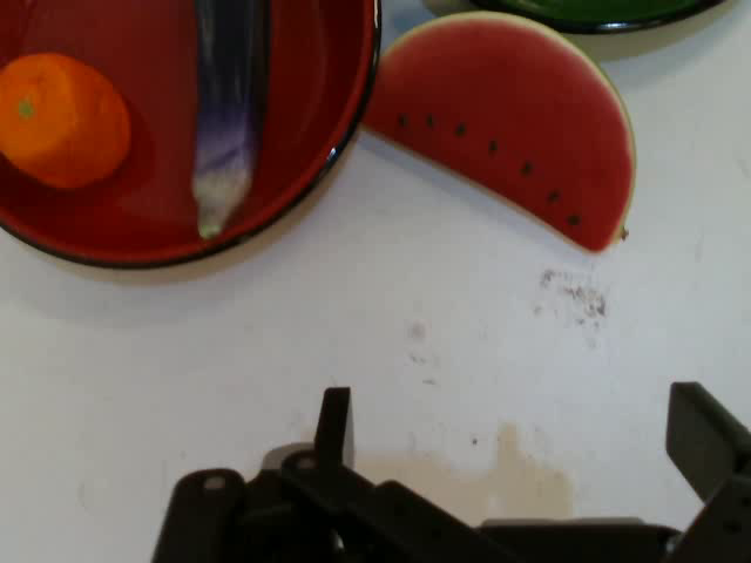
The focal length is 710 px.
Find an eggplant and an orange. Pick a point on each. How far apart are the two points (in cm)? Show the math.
Eggplant: at (232, 26), depth ≈ 35.7 cm
Orange: at (63, 114), depth ≈ 34.7 cm
Gap in the image plane ≈ 9.2 cm
Depth gap = 35.7 - 34.7 = 1.0 cm
Straight-line distance = √(gap in the image plane² + depth gap²) = √(9.2² + 1.0²) = 9.3 cm
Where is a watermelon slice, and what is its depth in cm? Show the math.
Location: (486, 93)
Edge pixels: (397, 43), (633, 175)
Span in pixels = √((633 - 397)² + (175 - 43)²) = 270 px
Real span ≈ 12.4 cm
Distance from the camera = focal length × real span / span in pixels = 710 × 12.4 / 270 = 32.6 cm
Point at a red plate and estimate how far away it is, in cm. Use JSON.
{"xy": [132, 219], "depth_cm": 38.0}
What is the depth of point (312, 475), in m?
0.123
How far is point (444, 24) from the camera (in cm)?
31.8
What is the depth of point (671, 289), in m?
0.345
